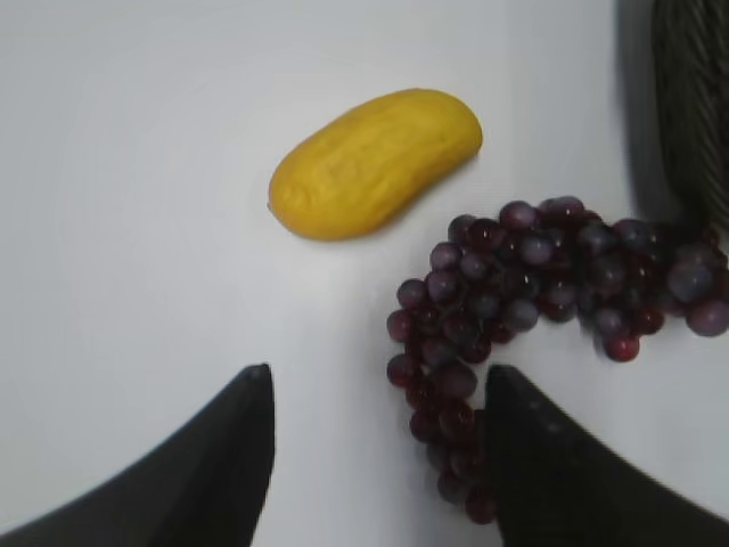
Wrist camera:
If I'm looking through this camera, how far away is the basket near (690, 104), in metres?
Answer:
The depth is 0.268 metres.
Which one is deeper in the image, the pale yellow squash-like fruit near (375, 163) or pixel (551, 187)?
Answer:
I think pixel (551, 187).
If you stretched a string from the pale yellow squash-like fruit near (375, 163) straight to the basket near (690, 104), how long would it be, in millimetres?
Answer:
They're about 152 millimetres apart.
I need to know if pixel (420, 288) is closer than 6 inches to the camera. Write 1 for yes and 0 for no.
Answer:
0
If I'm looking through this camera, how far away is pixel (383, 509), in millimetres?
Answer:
Depth: 328 millimetres.
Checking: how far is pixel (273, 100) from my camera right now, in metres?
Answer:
About 0.337 metres.
